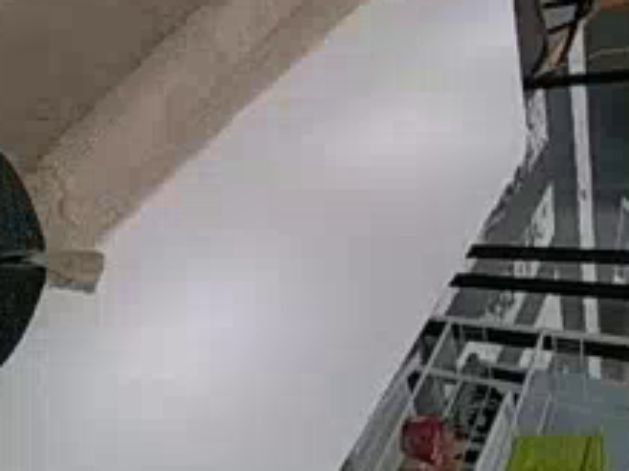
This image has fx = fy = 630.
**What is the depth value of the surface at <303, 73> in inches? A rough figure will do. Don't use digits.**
Nineteen inches.

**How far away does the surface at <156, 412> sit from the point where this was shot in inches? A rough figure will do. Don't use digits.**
Fourteen inches.

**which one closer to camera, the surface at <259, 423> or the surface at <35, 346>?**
The surface at <35, 346>.

